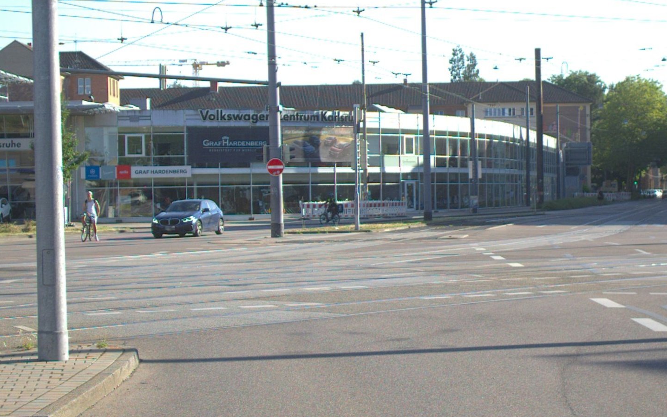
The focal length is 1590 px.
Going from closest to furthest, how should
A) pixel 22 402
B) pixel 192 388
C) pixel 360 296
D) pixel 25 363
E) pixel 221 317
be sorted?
pixel 22 402, pixel 192 388, pixel 25 363, pixel 221 317, pixel 360 296

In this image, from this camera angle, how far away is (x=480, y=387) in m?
13.2

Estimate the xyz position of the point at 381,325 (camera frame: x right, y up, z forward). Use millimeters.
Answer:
(560, -1373, 18726)

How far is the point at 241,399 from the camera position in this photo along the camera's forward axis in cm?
1234

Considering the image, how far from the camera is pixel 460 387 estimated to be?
13.2m

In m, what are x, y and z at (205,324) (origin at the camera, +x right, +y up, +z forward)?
(-1.50, -1.35, 18.68)

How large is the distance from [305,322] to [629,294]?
6.39 metres

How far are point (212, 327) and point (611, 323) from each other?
15.6 ft

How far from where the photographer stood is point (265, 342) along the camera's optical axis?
54.5 ft

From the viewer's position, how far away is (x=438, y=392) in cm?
1278

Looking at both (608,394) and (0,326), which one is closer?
(608,394)

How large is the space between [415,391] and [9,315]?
9.19 meters

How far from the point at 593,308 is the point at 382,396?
9.10 m

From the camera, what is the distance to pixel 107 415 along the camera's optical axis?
36.9 feet

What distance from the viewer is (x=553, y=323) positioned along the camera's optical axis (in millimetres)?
18983

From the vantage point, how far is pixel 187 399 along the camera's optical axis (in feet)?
40.3

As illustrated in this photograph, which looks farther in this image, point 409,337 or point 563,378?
point 409,337

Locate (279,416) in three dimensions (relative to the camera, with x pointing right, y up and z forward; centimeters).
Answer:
(-39, -149, 1145)

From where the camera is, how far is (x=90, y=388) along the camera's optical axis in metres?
11.9

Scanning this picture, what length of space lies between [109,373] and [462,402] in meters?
2.86

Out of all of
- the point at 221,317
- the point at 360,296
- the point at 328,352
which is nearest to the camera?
the point at 328,352

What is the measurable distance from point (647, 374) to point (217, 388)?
4.01 metres

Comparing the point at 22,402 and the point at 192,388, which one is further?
the point at 192,388
